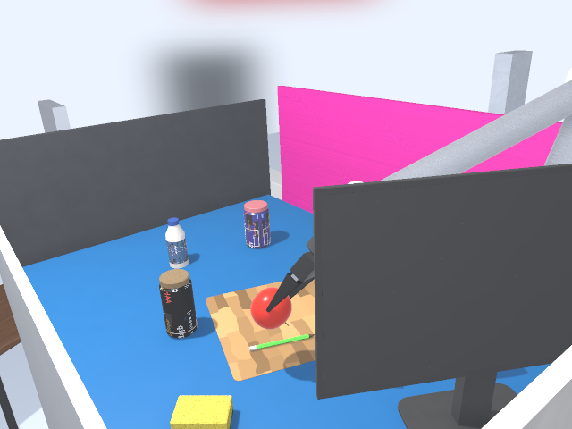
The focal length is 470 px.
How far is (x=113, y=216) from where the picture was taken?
4.964 feet

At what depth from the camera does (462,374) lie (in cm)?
72.4

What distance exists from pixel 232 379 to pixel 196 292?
348 millimetres

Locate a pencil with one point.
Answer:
[281,341]

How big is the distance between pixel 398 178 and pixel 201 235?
883mm

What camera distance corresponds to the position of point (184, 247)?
4.369ft

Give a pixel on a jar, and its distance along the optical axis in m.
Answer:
(178,303), 1.002 m

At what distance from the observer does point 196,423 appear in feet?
2.550

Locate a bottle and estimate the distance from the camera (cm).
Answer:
(176,244), 131.1 cm

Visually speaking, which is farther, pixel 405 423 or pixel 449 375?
pixel 405 423

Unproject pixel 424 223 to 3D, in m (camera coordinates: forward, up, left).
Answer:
(0.610, -0.012, -0.180)

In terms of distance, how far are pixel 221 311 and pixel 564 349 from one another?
0.714 metres

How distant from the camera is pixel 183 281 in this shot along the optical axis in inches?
39.19

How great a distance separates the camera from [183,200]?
1653 mm

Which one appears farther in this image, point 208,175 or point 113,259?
point 208,175

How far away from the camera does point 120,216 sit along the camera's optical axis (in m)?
1.526

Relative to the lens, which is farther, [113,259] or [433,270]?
[113,259]

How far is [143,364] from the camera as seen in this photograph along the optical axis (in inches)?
38.08

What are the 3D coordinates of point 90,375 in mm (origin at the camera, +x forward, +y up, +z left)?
(941, -325, 393)

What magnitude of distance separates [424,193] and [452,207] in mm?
47
